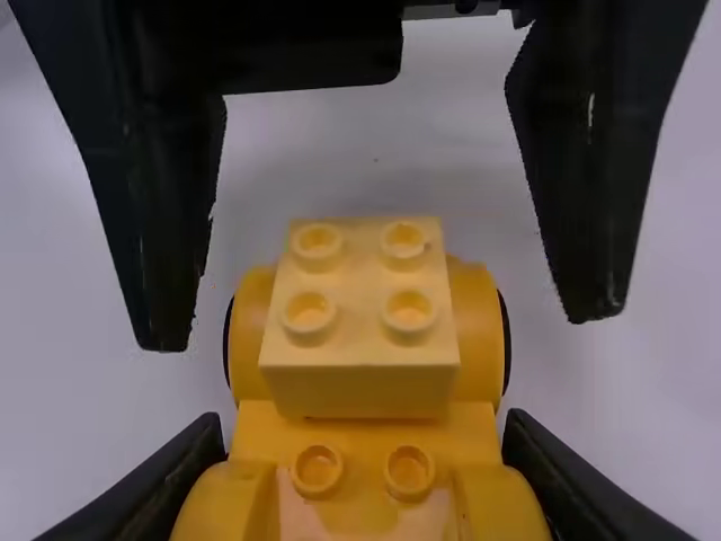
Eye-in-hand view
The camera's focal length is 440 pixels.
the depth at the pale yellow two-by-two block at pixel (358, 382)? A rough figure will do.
3 in
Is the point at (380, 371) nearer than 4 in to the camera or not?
yes
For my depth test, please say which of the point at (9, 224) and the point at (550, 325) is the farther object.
the point at (9, 224)
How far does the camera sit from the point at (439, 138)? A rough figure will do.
8 in
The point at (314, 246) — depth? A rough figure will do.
3 in
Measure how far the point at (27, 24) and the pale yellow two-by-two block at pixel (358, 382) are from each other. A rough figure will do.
3 in
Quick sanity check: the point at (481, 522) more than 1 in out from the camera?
yes
